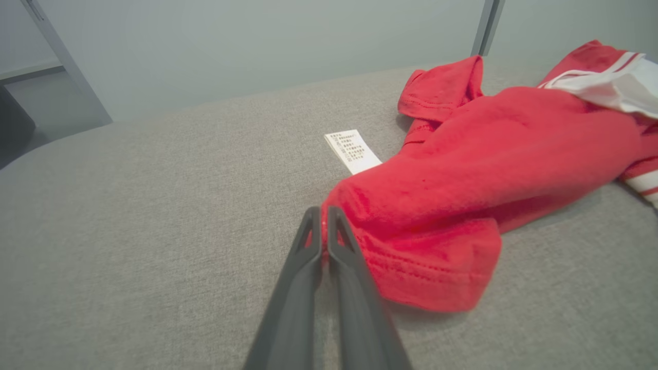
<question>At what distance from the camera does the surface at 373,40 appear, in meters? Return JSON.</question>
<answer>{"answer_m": 0.598}</answer>
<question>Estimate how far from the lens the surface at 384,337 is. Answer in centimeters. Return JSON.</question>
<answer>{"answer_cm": 5.6}</answer>
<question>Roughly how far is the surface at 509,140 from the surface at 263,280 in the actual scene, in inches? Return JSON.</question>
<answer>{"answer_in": 6.2}</answer>
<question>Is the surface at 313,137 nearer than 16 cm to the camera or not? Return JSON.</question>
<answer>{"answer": false}</answer>
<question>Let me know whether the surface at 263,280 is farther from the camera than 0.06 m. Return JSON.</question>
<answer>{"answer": true}</answer>
